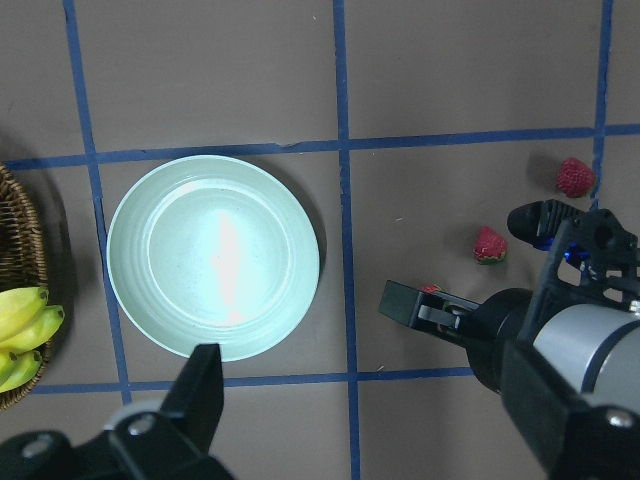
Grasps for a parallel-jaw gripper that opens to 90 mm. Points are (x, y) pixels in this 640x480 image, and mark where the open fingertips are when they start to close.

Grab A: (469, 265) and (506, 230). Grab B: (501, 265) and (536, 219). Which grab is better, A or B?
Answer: A

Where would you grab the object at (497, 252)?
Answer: [[469, 269], [503, 223]]

